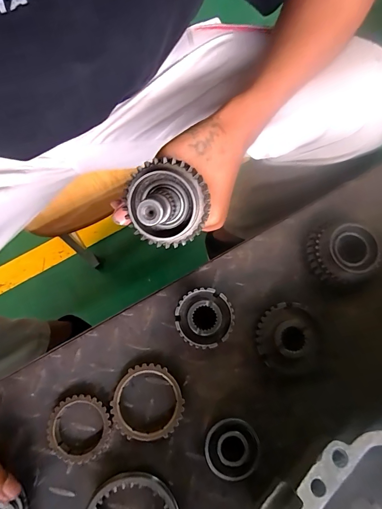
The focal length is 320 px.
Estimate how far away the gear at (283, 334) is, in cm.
31.0
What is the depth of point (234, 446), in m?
0.28
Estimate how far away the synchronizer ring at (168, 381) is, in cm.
29.9
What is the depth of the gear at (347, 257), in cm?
32.7
